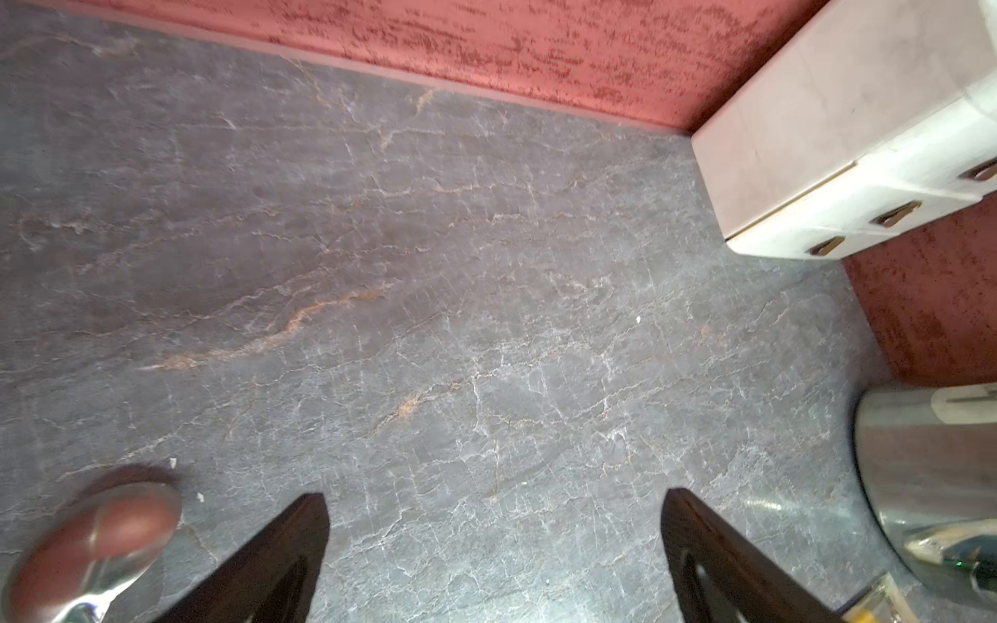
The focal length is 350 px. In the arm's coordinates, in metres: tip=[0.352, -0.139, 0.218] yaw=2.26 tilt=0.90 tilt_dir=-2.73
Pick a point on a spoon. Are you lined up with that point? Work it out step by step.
Spoon: at (92, 544)
Going straight down, the gripper lands at: (411, 476)
Error right in the image ≈ -0.175 m
Error up in the image ≈ -0.028 m
Image right, in the arm's axes = (cos(yaw), sin(yaw)) = (cos(2.26), sin(2.26)) = (-0.636, 0.772)
Image up, in the arm's axes = (-sin(yaw), cos(yaw)) = (-0.772, -0.636)
Move = error right × image right + error up × image up = -0.175 × (-0.636, 0.772) + (-0.028) × (-0.772, -0.636) = (0.133, -0.117) m
Target = tip + move = (0.352, -0.139) + (0.133, -0.117) = (0.485, -0.256) m
Distance to move = √(0.133² + (-0.117)²) = 0.177 m
Lined up (within 0.02 m)? 0.177 ≥ 0.02, so no
